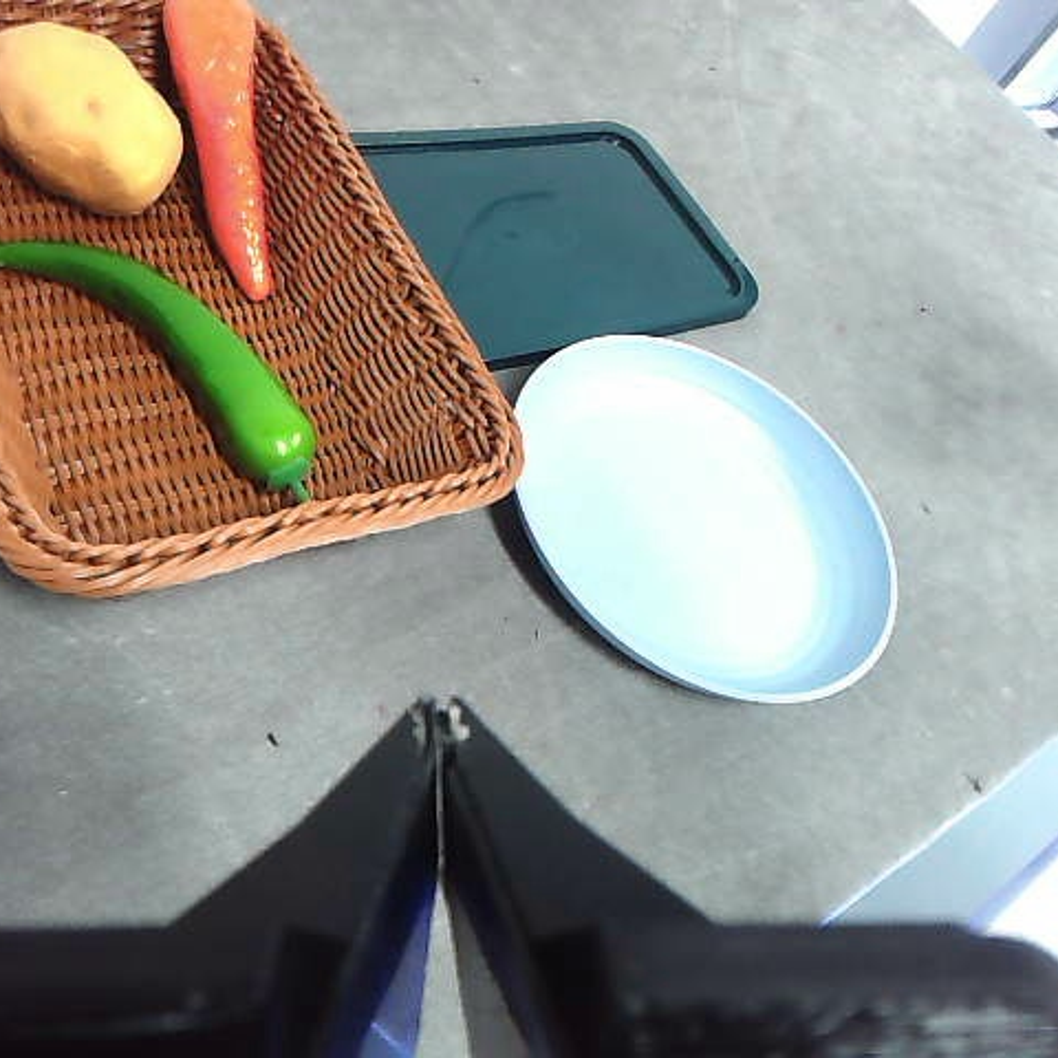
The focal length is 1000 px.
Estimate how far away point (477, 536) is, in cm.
42.2
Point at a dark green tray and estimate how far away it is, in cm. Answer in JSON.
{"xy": [558, 232], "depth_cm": 55.5}
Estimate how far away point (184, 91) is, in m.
0.432
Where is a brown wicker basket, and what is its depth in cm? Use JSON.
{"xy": [102, 490], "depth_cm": 36.2}
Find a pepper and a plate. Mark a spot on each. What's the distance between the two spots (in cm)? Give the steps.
Pepper: at (263, 430), depth ~ 36.3 cm
Plate: at (695, 516), depth ~ 47.3 cm
Gap in the image plane ~ 18.7 cm
Depth gap = 47.3 - 36.3 = 11.0 cm
Total distance = sqrt(gap in the image plane**2 + depth gap**2) = sqrt(18.7**2 + 11.0**2) = 21.7 cm
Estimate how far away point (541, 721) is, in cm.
38.4
